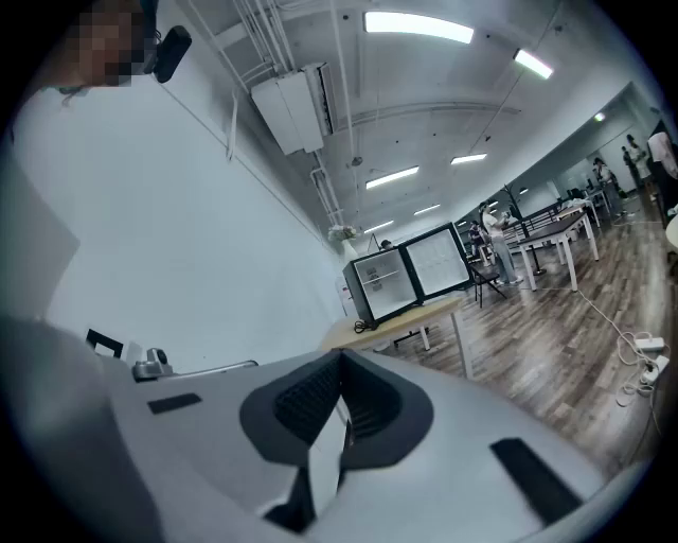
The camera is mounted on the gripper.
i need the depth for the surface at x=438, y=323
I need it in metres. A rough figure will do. ~2.39 m
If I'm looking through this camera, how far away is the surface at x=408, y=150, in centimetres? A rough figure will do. ~325 cm
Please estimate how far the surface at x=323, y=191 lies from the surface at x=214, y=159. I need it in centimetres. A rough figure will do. ~222 cm
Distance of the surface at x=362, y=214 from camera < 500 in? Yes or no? yes
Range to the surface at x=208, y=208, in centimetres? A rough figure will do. ~54 cm
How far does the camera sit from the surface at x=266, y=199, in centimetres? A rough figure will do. ~124 cm
